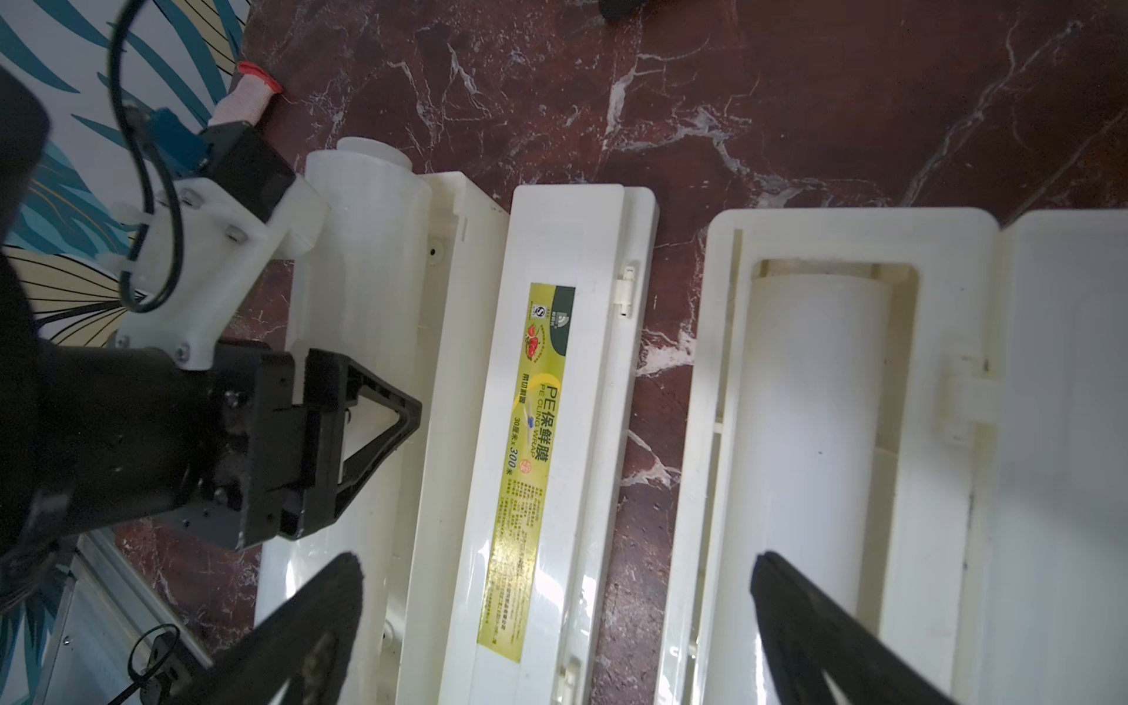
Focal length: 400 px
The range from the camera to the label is 241mm.
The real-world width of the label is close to 30mm.
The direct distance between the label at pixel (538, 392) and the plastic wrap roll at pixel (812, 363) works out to 141mm.
